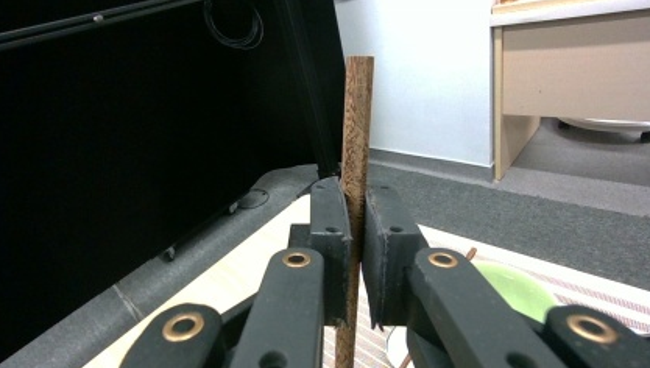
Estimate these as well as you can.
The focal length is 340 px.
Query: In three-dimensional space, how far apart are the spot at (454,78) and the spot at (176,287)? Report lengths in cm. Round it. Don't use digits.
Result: One hundred forty-six centimetres.
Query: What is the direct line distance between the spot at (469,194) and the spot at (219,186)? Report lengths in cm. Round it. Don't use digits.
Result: One hundred sixteen centimetres.
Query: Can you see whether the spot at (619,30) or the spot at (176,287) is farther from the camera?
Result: The spot at (176,287).
